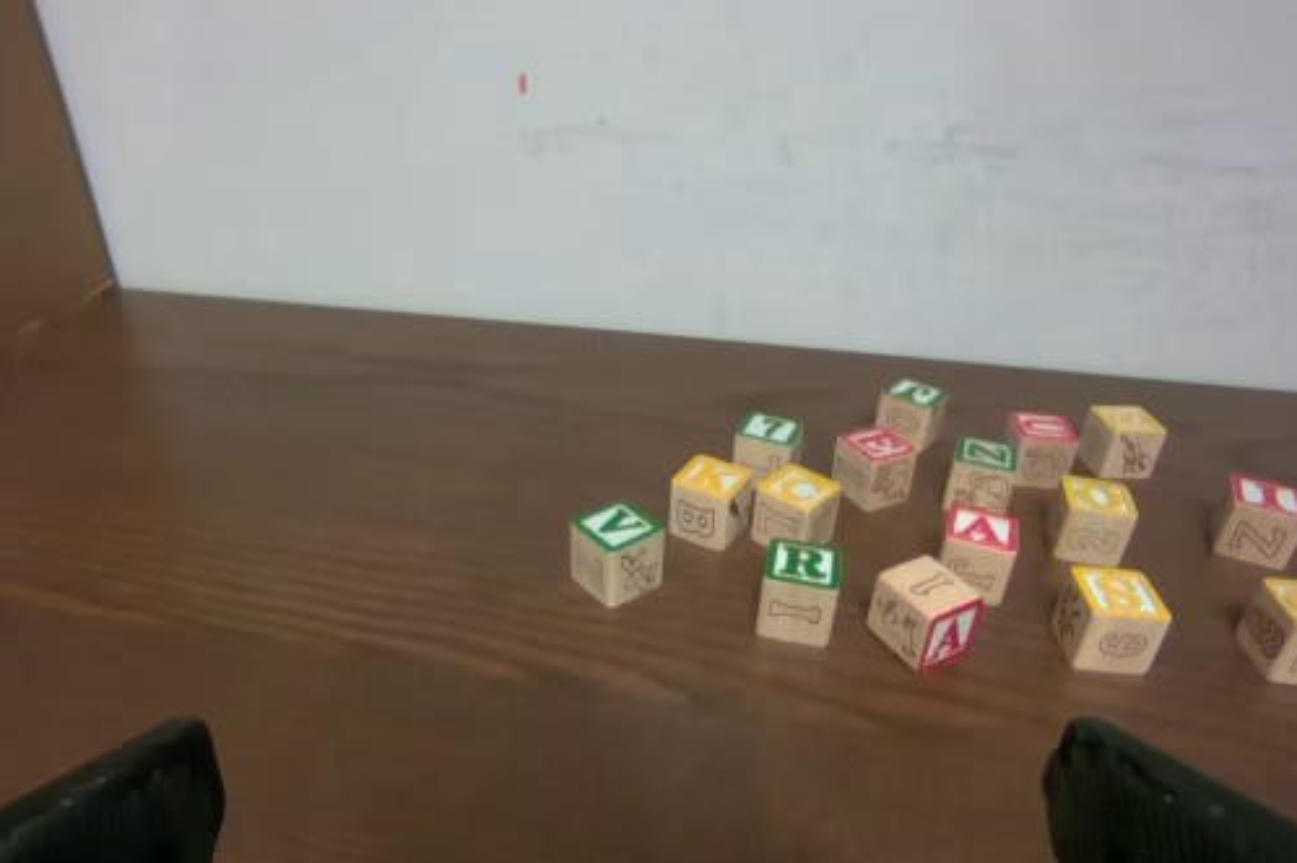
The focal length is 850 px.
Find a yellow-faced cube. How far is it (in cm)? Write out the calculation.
Location: (710, 508)
Edge pixels: (696, 544), (722, 462)
Span in the image = √((722 − 696)² + (544 − 462)²) = 86 px
True span ≈ 4.1 cm
Depth = focal length × true span ÷ span in the image = 850 × 4.1 ÷ 86 = 40.5 cm
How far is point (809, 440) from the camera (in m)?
0.49
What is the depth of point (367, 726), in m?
0.31
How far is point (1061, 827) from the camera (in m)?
0.09
